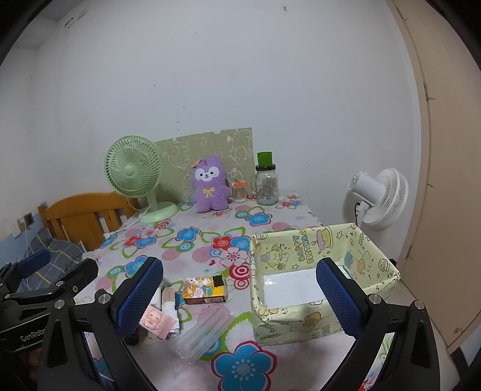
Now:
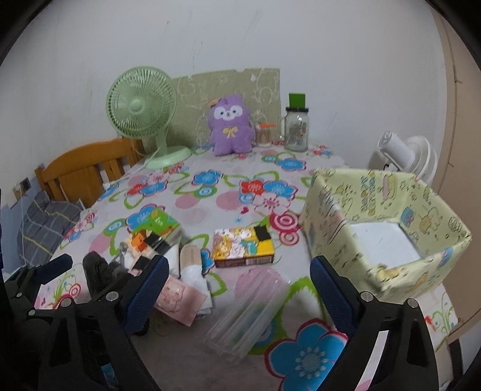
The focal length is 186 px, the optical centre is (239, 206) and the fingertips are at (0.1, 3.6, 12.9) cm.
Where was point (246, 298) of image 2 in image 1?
[202, 323]
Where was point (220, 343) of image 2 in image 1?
[182, 350]
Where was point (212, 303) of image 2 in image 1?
[179, 325]
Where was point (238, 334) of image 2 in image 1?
[193, 345]
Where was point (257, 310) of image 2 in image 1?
[207, 331]
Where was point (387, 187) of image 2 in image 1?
[322, 239]
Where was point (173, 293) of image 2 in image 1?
[154, 317]
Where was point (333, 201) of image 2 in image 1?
[251, 262]
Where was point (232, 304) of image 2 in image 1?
[193, 327]
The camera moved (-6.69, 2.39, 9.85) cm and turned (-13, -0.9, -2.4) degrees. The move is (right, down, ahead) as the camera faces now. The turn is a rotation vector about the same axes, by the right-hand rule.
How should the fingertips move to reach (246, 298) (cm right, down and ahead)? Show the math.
Same point in image 1: (202, 323)
Lens distortion: too large to triangulate
Depth ~ 17.3 cm
Right of the camera ~ 0.8 cm
Down from the camera ~ 9.4 cm
Offset = (right, down, depth) - fingertips = (0.8, 9.4, 17.3) - (0.1, 3.6, 12.9) = (0.7, 5.8, 4.4) cm
Would the fingertips close on that exact spot? no
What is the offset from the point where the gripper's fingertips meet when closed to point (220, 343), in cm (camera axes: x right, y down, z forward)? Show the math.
Same point in image 1: (182, 350)
Lens distortion: too large to triangulate
Depth ~ 14.0 cm
Right of the camera ~ -1.8 cm
Down from the camera ~ 13.0 cm
Offset = (right, down, depth) - fingertips = (-1.8, 13.0, 14.0) - (0.1, 3.6, 12.9) = (-1.9, 9.4, 1.1) cm
Would the fingertips close on that exact spot? no
